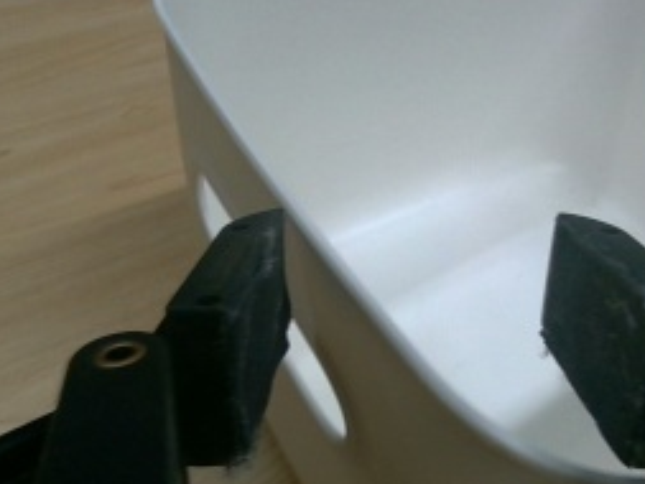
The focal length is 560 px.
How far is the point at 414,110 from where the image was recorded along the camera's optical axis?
0.277m

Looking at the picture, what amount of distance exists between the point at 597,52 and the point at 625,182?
0.251 ft

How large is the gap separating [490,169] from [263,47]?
0.155 meters

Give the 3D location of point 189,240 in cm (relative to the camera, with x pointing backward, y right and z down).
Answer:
(-28.4, -6.6, -0.1)

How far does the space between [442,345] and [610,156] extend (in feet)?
0.542

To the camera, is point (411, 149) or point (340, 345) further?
point (411, 149)

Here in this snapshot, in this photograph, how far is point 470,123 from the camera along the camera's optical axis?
29.8 cm

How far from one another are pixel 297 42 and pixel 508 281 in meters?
0.151

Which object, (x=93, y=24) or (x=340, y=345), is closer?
(x=340, y=345)

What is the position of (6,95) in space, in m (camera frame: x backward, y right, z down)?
(-0.351, -0.191, -0.089)

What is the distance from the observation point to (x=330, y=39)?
0.776 ft

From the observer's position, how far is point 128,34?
0.409m

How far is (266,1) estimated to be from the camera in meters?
0.214

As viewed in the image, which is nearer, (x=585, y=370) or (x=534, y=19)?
(x=585, y=370)

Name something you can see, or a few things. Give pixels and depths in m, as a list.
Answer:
- bin (439, 85): 0.277 m

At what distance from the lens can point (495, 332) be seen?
0.252m

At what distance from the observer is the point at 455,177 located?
1.006 feet

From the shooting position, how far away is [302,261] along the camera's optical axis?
0.107 metres
